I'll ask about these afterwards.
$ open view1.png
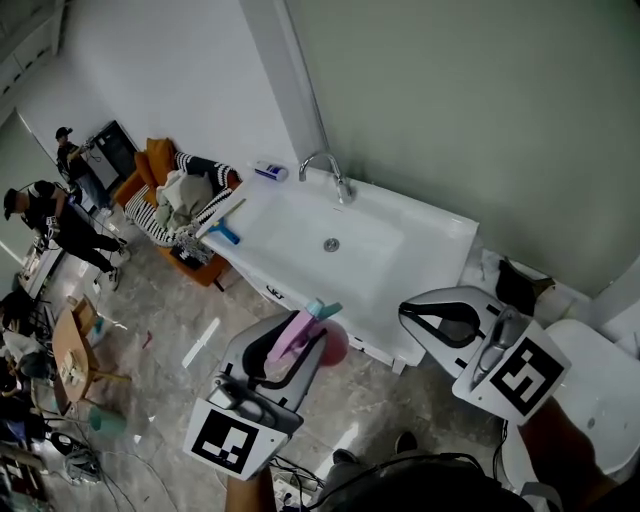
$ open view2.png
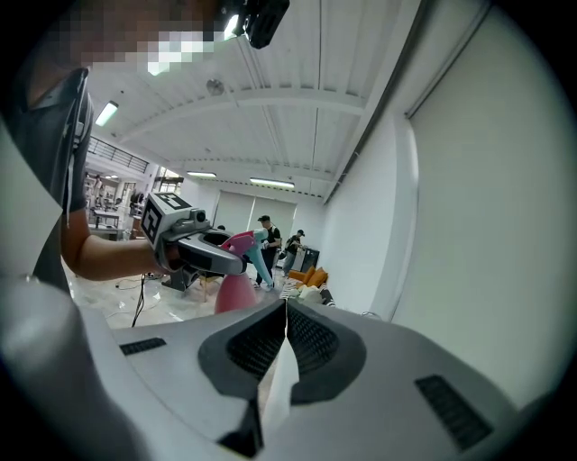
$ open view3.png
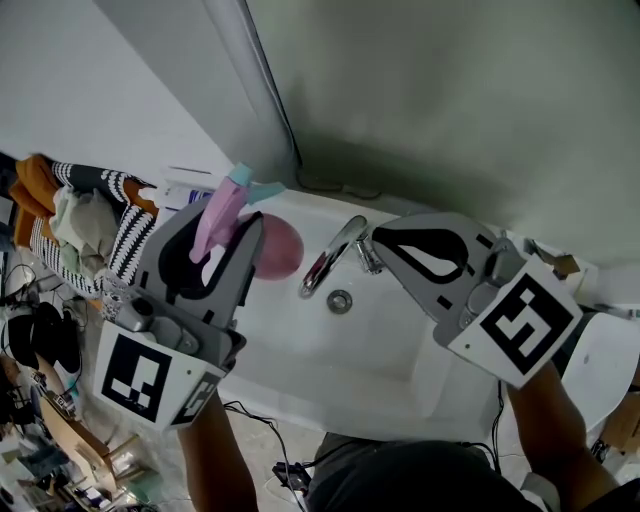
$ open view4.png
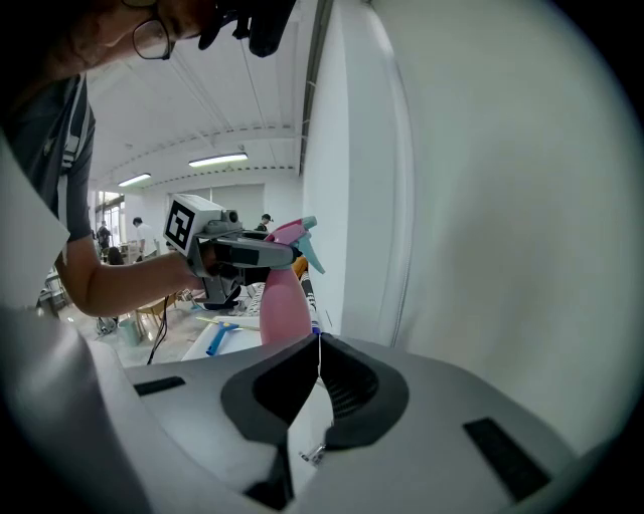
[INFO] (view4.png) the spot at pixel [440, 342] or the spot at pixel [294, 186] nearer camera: the spot at pixel [440, 342]
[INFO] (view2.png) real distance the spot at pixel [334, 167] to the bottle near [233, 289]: 9.8 feet
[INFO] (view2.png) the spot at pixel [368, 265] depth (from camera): 3.0 feet
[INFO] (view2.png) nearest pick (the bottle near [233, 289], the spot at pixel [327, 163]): the bottle near [233, 289]
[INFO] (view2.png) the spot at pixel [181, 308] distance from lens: 4.5 feet
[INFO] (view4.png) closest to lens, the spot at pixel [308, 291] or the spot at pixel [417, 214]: the spot at pixel [417, 214]
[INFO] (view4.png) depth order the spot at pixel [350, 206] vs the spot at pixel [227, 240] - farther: the spot at pixel [350, 206]
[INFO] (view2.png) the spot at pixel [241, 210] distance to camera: 15.4 feet
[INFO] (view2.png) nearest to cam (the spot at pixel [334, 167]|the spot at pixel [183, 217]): the spot at pixel [183, 217]
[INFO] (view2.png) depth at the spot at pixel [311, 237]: 14.3 feet
